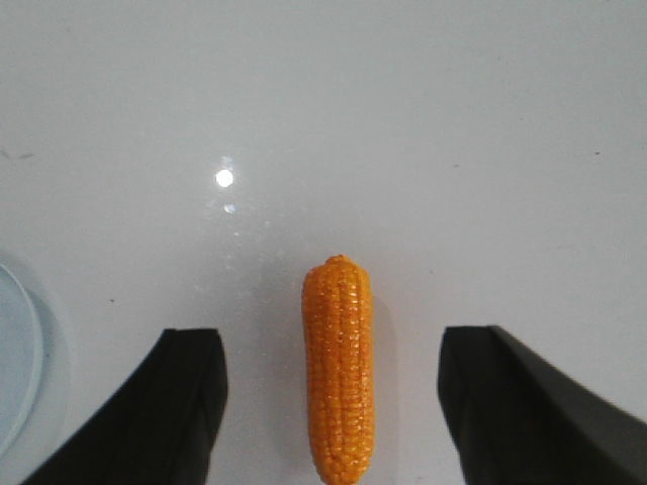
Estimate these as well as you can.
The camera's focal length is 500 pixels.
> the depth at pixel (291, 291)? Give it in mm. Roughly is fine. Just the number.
350
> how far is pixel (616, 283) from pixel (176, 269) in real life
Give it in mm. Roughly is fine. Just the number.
301
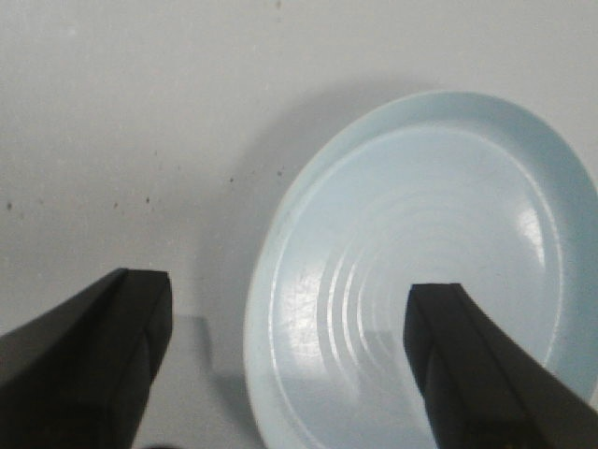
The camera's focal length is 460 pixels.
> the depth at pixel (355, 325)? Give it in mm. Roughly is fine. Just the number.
196
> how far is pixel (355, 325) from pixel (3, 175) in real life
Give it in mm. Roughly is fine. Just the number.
143
